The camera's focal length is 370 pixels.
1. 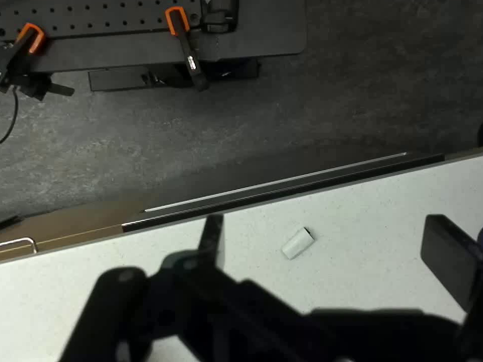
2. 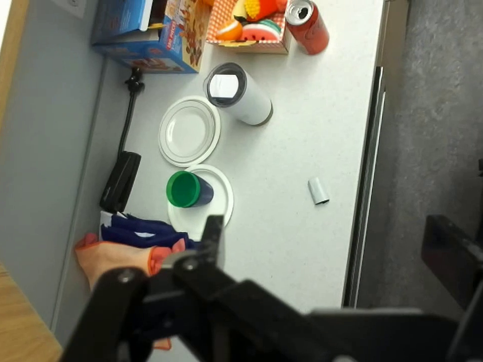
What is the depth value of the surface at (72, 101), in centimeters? 84.9 cm
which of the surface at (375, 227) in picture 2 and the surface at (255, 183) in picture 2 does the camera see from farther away The surface at (375, 227) in picture 2
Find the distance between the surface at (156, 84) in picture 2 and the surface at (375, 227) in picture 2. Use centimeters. 111.7 cm
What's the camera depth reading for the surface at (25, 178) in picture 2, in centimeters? 78.4 cm
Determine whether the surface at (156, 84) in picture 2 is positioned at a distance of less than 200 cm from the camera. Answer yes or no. Yes
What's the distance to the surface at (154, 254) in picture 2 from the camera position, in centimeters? 84.7 cm
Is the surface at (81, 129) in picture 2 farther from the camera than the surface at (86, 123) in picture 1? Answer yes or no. No
